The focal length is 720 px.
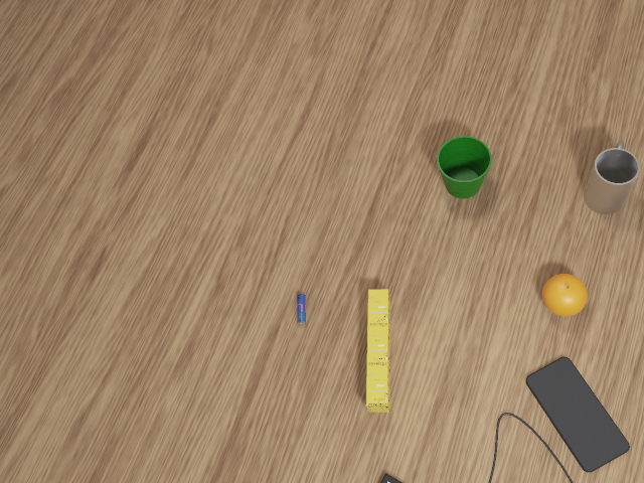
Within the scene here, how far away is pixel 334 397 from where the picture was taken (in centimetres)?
114.3

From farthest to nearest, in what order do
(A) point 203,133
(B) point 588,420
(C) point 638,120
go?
(A) point 203,133, (C) point 638,120, (B) point 588,420

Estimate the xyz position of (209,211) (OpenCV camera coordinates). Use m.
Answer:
(-0.207, -0.055, 1.324)

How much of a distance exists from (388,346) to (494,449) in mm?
219

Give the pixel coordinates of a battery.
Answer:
[301, 309]

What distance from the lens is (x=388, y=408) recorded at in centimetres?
110.3

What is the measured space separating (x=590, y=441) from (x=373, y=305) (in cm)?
37.6

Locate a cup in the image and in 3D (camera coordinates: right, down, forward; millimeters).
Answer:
[464,165], at (252, -135, 1271)

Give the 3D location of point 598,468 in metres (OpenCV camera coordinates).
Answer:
(0.398, 0.327, 1.034)

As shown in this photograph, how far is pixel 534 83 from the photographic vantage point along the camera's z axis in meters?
1.334

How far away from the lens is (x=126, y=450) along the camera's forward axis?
115.9 cm

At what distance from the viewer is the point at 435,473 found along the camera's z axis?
1072 millimetres

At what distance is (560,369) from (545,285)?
5.17 inches

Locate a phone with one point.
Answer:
(577, 415)

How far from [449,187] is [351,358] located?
337mm

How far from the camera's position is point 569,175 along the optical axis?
1244 millimetres

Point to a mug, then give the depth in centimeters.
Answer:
[614,171], 119.5 centimeters

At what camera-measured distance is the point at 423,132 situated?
132.6 cm

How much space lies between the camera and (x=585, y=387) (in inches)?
42.62

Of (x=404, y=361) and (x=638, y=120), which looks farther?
(x=638, y=120)

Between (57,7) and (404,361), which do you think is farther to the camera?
(57,7)
